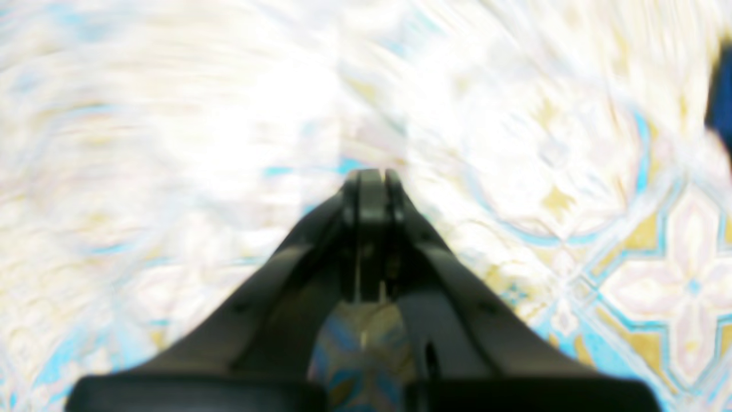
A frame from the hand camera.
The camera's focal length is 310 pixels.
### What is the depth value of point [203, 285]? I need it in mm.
It's about 161 millimetres away.

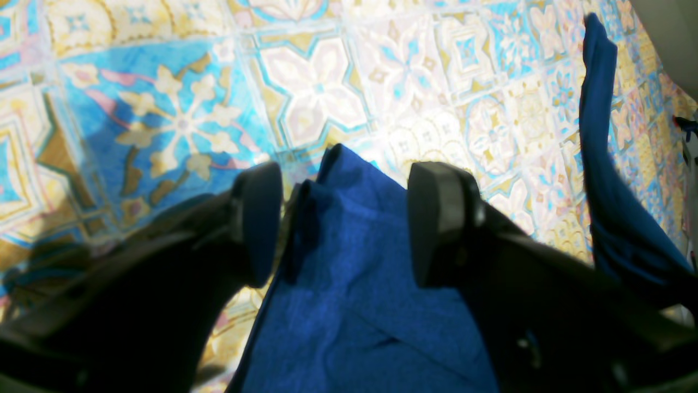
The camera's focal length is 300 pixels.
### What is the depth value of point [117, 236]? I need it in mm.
It's about 146 millimetres away.

